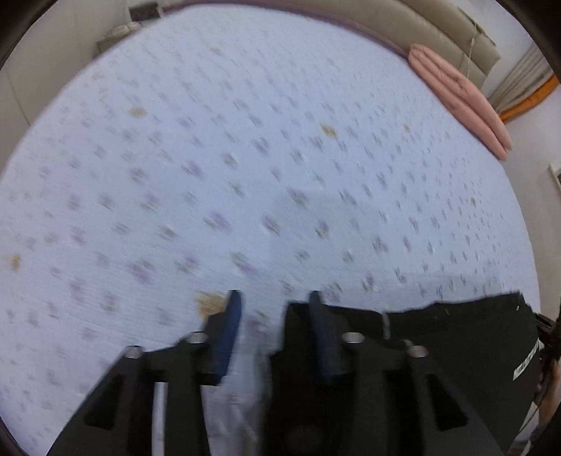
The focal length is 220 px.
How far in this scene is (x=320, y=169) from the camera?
0.785ft

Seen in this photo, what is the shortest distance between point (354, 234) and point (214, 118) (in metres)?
0.210

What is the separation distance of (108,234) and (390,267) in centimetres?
28.2

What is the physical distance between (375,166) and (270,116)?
15.4cm

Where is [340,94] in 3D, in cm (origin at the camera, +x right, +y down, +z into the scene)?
(11.0, -24.6, 33.5)

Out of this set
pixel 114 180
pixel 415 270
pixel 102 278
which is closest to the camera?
pixel 102 278

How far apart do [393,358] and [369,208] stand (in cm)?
19.4

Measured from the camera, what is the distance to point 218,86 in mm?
264

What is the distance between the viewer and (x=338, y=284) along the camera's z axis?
18.9 centimetres

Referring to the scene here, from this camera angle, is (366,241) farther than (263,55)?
No

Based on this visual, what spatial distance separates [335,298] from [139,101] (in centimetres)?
34.9

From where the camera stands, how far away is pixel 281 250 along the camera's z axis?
189mm

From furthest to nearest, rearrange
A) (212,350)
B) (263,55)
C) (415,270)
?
(263,55)
(415,270)
(212,350)

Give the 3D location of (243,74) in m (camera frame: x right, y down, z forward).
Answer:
(-0.059, -0.256, 0.293)

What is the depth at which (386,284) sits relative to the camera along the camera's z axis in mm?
201

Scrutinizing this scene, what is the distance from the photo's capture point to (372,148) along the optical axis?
286 mm

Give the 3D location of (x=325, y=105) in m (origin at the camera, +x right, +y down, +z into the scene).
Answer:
(0.071, -0.195, 0.302)

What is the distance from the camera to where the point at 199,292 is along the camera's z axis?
156mm

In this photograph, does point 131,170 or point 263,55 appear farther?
point 263,55

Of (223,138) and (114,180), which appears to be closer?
(114,180)

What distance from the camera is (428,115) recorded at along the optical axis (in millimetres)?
445

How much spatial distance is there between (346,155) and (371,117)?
0.143m

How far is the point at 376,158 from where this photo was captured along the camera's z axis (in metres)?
0.278
